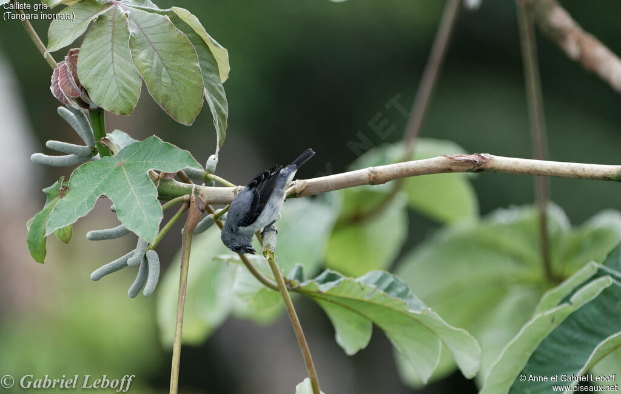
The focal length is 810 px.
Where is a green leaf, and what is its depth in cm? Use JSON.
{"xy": [392, 320], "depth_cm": 87.5}
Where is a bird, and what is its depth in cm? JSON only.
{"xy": [259, 205], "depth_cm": 72.4}
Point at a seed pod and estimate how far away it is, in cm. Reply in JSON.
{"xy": [58, 160], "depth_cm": 73.4}
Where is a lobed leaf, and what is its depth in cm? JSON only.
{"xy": [122, 185], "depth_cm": 68.5}
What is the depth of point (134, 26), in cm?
71.6
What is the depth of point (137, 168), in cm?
69.8
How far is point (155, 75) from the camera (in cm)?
71.5
